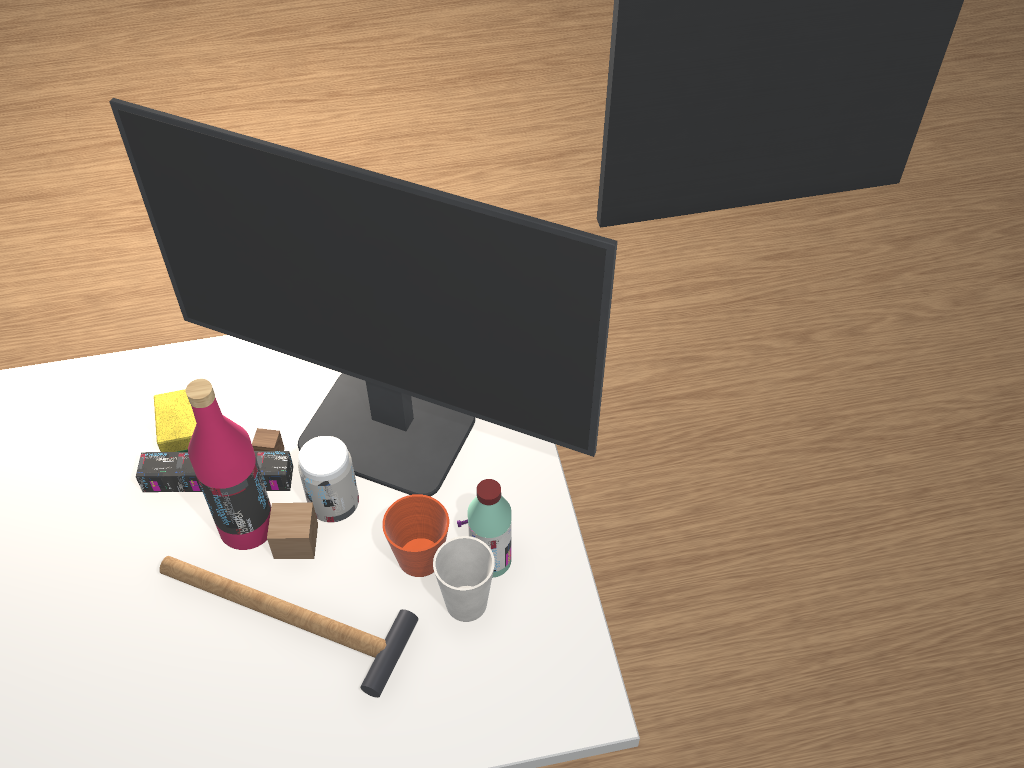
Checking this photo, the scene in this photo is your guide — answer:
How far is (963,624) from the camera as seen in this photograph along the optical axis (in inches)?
83.55

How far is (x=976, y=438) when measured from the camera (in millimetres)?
2388

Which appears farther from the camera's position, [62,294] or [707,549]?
[62,294]

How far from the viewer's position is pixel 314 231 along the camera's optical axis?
1.34 metres

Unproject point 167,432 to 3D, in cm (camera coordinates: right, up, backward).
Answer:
(-48.4, -6.8, -158.7)

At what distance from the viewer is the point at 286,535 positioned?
57.54 inches

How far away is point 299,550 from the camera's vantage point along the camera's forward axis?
4.868 ft

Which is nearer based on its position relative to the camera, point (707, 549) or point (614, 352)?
point (707, 549)

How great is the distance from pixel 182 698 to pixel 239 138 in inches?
26.63

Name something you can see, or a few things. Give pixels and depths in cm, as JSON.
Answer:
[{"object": "bottle", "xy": [492, 523], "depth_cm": 138.5}, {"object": "block", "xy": [292, 530], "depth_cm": 146.6}]

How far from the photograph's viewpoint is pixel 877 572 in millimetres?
2190

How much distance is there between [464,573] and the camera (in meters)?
1.45

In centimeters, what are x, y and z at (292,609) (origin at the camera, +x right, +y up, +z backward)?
(-27.7, -28.5, -142.8)

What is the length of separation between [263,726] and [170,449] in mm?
436

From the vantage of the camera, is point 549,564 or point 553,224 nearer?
point 553,224

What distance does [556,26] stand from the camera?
3304 mm

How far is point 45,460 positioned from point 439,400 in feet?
1.90

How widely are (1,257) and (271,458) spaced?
152.7cm
